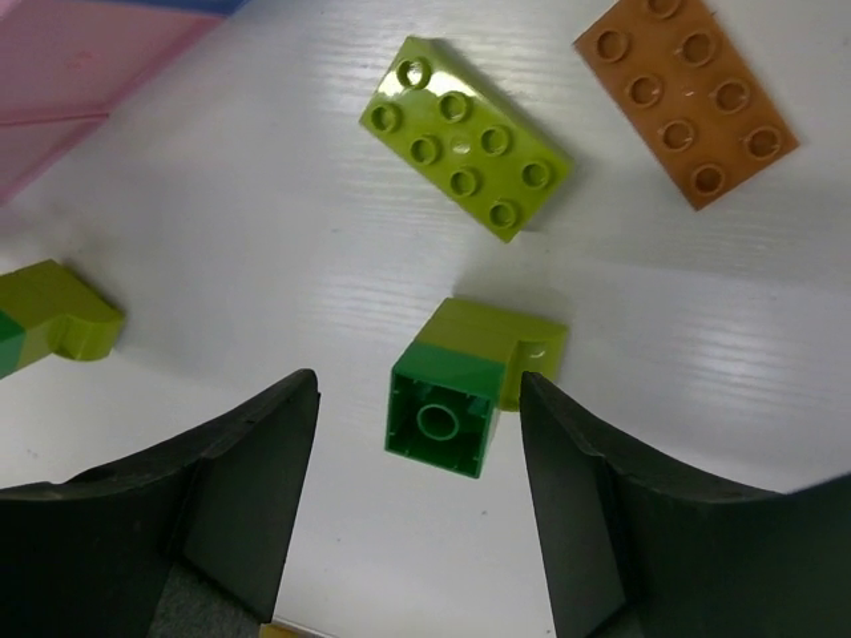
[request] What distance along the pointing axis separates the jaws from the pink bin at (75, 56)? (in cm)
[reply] 8.7
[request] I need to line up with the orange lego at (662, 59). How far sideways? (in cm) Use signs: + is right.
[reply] 6.8
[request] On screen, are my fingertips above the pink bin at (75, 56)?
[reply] no
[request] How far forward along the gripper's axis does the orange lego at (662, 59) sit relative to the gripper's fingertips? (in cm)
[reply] 6.7
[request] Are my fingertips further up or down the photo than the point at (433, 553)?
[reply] up
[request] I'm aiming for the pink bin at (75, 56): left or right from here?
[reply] left
